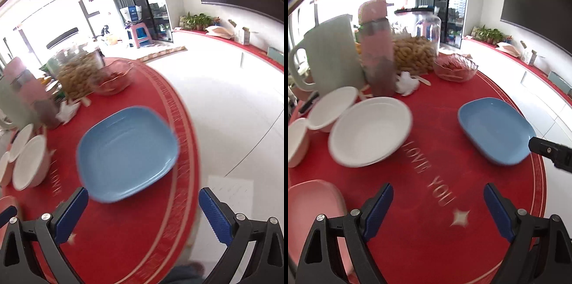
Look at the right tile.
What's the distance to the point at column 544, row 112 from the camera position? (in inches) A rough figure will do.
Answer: From where the picture was taken, the point at column 544, row 112 is about 38 inches away.
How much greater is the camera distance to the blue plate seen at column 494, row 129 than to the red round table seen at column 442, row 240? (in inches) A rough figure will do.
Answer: The depth gap between the red round table seen at column 442, row 240 and the farther blue plate seen at column 494, row 129 is 4 inches.
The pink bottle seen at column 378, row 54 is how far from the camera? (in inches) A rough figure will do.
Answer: From where the picture was taken, the pink bottle seen at column 378, row 54 is about 8 inches away.
